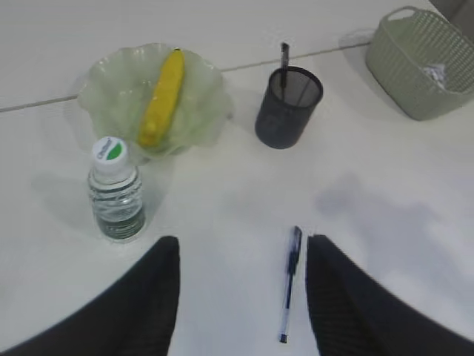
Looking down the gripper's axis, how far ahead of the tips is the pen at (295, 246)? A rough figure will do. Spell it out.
thirty-two centimetres
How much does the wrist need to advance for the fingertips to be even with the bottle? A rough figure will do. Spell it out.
twenty-three centimetres
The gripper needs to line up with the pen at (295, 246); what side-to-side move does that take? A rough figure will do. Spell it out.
right seven centimetres
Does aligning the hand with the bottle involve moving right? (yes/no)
no
